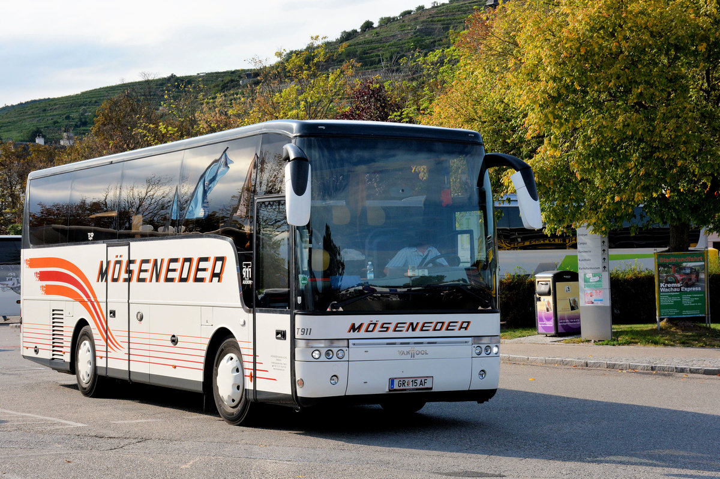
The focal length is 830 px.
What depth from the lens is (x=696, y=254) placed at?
64.2 ft

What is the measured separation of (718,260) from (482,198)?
66.1 ft

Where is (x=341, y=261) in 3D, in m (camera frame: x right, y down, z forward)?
(-0.19, 0.23, 8.48)

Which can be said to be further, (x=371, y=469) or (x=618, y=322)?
(x=618, y=322)

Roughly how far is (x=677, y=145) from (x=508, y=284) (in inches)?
351

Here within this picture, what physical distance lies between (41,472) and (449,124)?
683 inches

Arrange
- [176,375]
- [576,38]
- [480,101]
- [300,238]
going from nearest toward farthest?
[300,238] → [176,375] → [576,38] → [480,101]

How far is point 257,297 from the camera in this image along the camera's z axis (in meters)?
9.10

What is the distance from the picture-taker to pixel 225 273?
972 centimetres

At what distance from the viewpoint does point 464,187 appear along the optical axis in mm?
9227

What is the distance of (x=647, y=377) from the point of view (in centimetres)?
1405

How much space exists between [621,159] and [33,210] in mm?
11656

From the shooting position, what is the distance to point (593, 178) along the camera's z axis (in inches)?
709

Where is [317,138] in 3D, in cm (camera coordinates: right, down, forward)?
(-44, -106, 869)

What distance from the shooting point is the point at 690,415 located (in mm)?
9945

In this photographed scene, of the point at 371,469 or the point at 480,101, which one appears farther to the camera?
the point at 480,101

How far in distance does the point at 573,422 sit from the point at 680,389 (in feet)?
12.0

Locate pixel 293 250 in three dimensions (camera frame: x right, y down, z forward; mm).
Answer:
(-676, 116, 8508)

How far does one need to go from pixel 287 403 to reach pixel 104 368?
492 cm

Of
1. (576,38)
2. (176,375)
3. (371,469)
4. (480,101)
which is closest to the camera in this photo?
(371,469)

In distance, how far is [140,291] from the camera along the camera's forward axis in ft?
38.0

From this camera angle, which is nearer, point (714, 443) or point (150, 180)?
point (714, 443)

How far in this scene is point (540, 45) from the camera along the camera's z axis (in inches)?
699
